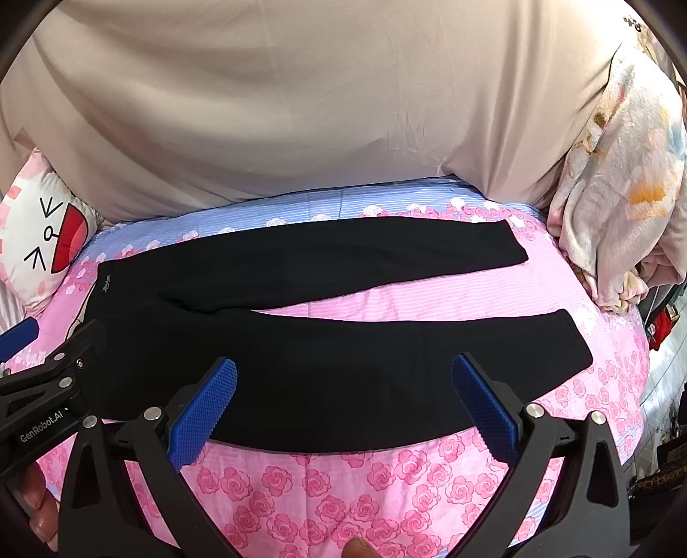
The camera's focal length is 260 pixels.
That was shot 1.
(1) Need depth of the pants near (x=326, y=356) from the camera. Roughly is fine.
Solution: 350 mm.
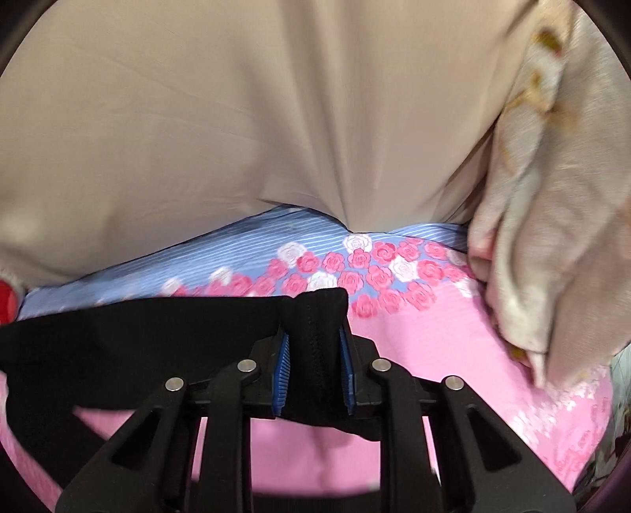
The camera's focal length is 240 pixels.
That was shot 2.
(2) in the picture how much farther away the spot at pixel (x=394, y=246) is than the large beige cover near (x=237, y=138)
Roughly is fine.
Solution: 129 mm.
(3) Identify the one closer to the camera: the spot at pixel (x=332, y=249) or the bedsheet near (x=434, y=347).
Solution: The bedsheet near (x=434, y=347).
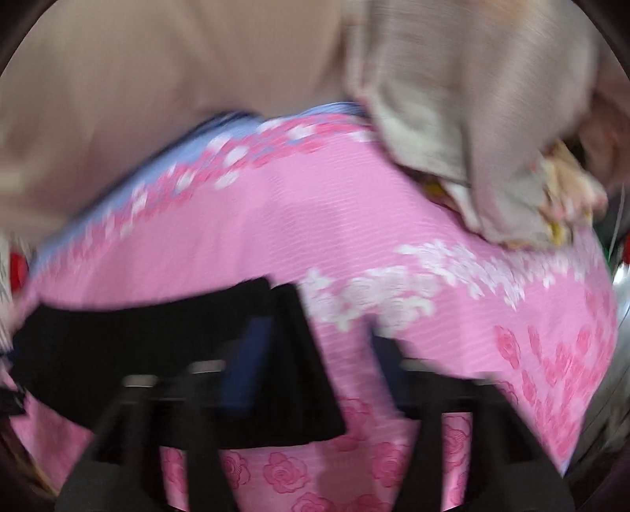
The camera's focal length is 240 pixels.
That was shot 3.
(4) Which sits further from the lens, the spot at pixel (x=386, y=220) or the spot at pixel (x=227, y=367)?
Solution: The spot at pixel (x=386, y=220).
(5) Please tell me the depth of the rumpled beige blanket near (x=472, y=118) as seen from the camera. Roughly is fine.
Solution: 151 mm.
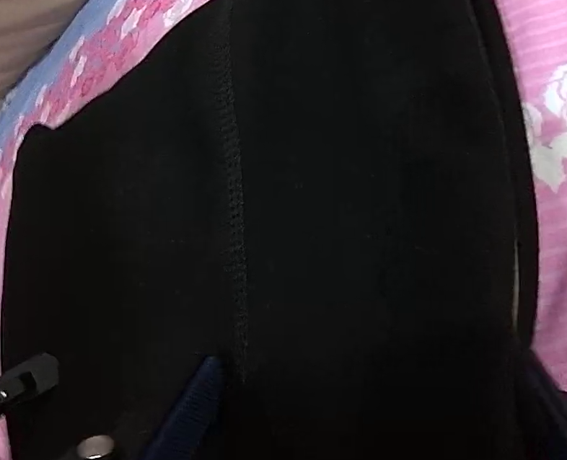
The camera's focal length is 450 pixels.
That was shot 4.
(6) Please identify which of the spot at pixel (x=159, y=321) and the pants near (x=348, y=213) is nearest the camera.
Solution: The pants near (x=348, y=213).
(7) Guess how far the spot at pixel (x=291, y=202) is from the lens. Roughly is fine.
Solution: 141 mm.
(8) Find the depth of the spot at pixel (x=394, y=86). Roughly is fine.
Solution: 124 mm.
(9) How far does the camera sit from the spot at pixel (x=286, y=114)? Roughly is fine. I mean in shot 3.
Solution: 359 mm.
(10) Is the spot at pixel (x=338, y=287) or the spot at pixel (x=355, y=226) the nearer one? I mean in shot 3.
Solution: The spot at pixel (x=338, y=287).
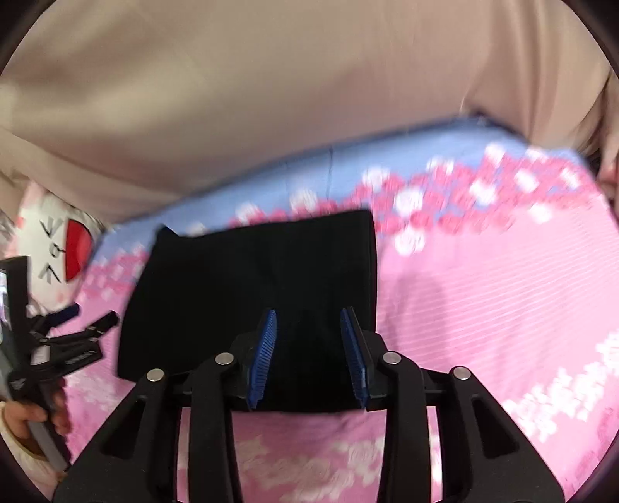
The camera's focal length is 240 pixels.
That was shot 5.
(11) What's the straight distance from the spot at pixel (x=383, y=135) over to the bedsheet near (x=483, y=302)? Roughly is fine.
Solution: 264 mm.
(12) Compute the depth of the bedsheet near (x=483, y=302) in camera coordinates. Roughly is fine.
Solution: 162 mm.
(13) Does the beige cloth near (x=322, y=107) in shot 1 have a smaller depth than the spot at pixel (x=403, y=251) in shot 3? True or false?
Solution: False.
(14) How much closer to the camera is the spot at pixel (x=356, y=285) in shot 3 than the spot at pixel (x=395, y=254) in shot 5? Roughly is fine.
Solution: 43 mm.
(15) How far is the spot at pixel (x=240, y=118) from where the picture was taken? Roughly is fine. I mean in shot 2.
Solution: 192 mm.
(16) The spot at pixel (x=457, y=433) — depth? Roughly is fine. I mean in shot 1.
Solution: 272 mm.
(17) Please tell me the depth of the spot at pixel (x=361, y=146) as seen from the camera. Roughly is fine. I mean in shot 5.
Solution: 315 mm.
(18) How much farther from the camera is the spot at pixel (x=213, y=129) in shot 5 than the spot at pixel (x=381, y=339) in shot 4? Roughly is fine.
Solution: 149 mm.
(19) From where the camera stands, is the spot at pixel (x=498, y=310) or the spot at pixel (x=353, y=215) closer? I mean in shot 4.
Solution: The spot at pixel (x=498, y=310).
